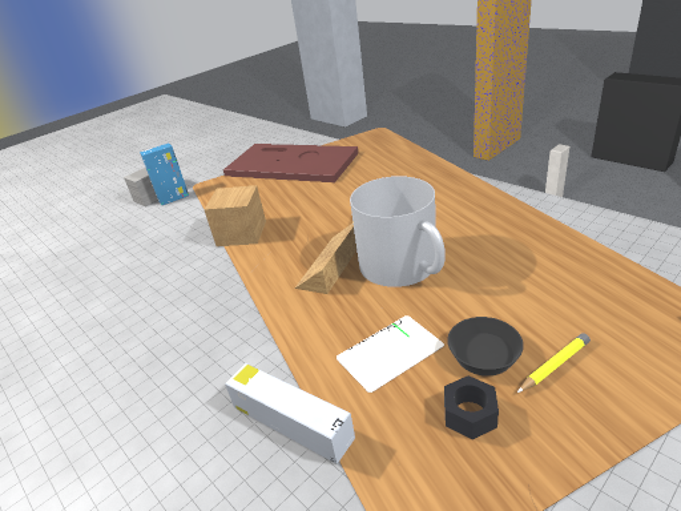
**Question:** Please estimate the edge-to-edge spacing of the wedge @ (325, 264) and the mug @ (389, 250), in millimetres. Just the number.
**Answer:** 12

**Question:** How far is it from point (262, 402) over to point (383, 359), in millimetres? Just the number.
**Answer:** 118

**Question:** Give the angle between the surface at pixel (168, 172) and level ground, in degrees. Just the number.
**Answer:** 90

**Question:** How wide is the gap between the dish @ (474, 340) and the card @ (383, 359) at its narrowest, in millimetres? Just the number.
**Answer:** 10

